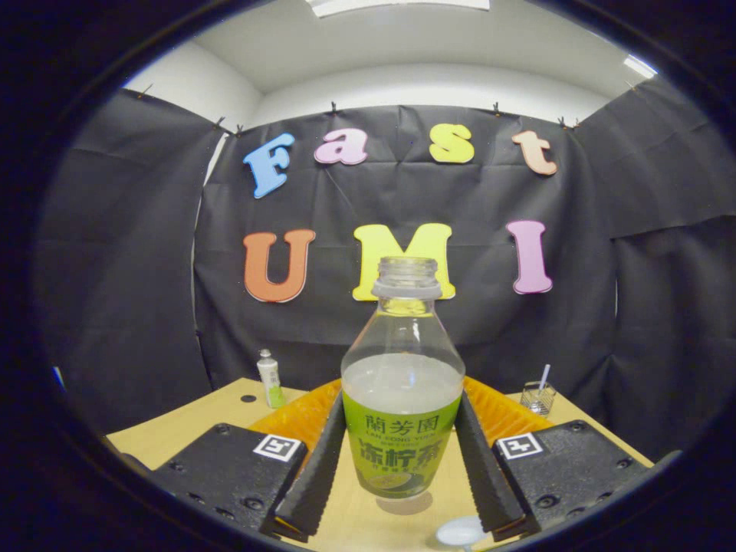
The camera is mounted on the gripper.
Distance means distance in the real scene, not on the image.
Input: how far is it the point at 371,152 to the point at 202,230
Say it as you would aloud.
Output: Thirty-two inches.
Input: how far is it the point at 592,202 to the point at 266,277
Say it as you would aloud.
Output: Fifty-four inches.
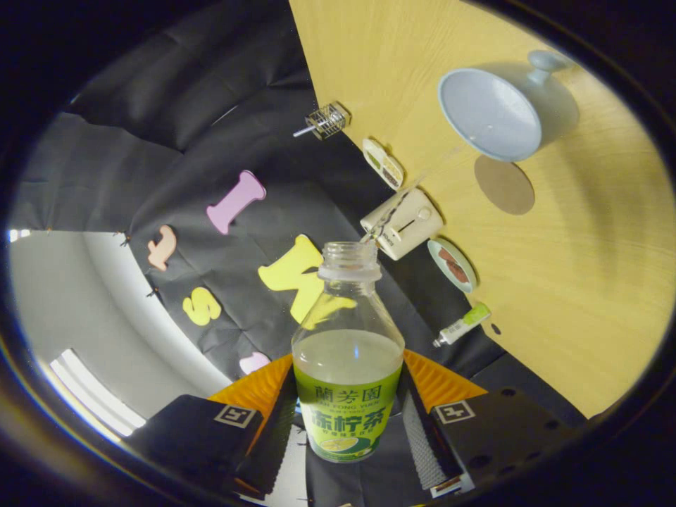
Input: how far is it the point at 284,386 to the point at 393,143
Say it as you would aloud.
Output: Twenty inches.
Input: how far is it the uncapped bottle located at 347,353 to the point at 232,353
Say it as you would aloud.
Output: Forty-three inches.
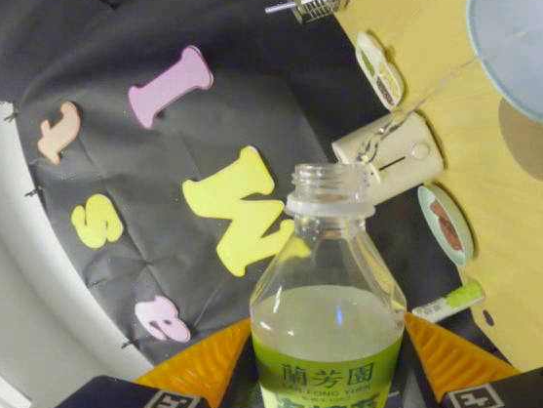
Input: how far is it the point at 443,381 to the small oval dish located at 379,68
Say it as you would aloud.
Output: Twenty-two inches.
Input: how far is it the point at 81,207 to the cream cylinder located at 403,156
Say it as you would aloud.
Output: Thirty-nine inches.
